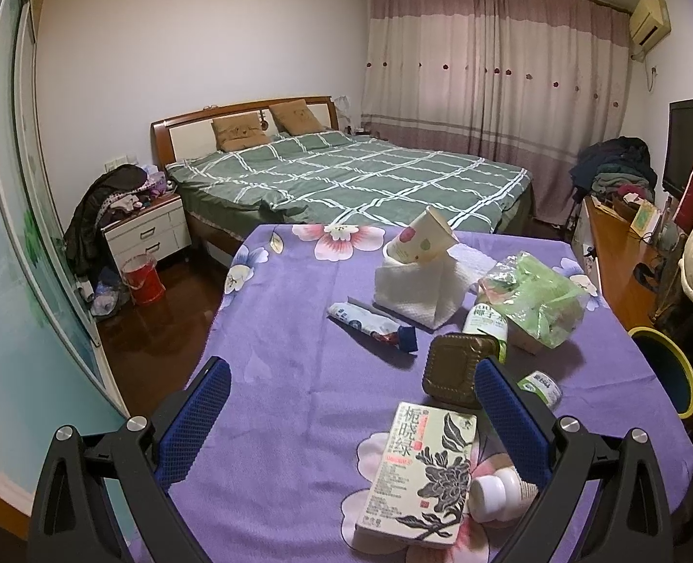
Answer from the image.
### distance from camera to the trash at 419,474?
0.18 m

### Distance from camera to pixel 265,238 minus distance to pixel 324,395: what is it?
0.25 m

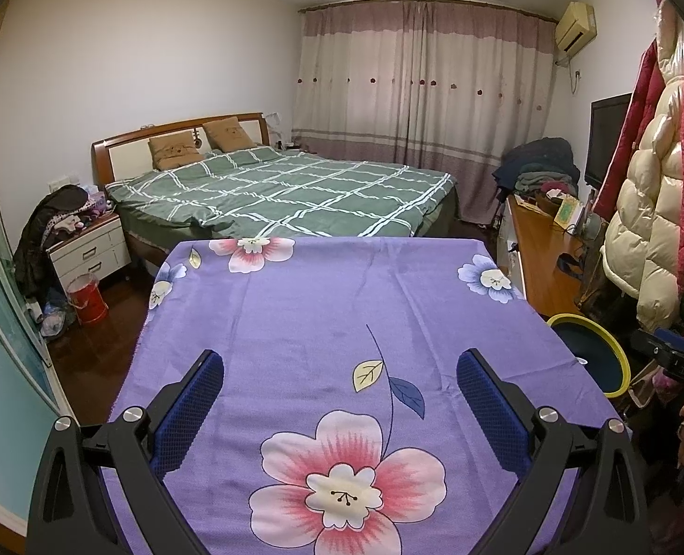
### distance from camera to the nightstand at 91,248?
1.30 m

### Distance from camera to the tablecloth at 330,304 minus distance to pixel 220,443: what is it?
0.19 m

